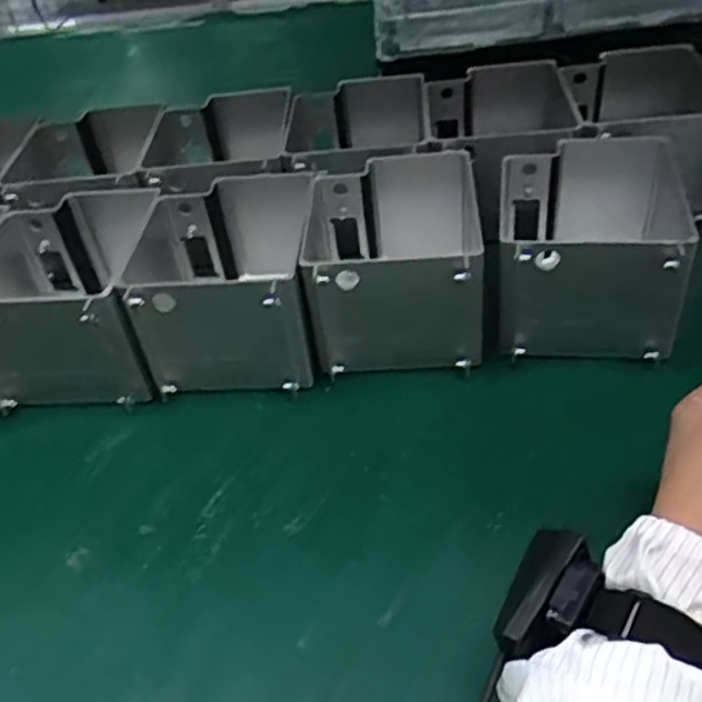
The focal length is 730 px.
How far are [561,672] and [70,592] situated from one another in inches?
11.80

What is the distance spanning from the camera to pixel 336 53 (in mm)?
1001

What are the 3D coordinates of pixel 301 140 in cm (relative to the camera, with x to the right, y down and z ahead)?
(-5.0, -21.1, 72.8)

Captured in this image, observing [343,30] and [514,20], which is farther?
[343,30]

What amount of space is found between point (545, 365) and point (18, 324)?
0.39 meters

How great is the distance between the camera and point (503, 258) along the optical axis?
1.639ft

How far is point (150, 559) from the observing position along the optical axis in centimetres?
46.5

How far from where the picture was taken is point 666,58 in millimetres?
695

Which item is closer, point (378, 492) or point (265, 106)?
point (378, 492)

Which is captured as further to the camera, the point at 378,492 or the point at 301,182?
the point at 301,182

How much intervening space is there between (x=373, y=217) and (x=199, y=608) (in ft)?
1.12

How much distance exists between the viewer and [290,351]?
1.754 feet

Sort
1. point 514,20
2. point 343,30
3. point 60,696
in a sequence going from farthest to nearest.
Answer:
point 343,30 > point 514,20 > point 60,696

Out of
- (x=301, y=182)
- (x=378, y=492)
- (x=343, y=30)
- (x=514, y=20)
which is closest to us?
(x=378, y=492)

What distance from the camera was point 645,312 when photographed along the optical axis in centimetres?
51.5

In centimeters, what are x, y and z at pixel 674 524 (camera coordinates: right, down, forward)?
(15.7, 8.4, 35.4)

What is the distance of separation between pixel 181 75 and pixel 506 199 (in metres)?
0.88

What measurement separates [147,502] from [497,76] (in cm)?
49.8

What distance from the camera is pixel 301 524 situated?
1.570 feet

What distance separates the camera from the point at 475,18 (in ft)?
2.35

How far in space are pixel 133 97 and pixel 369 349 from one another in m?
1.05

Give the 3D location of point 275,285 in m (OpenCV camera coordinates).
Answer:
(-0.050, -0.044, 0.488)

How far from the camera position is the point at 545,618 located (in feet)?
1.18
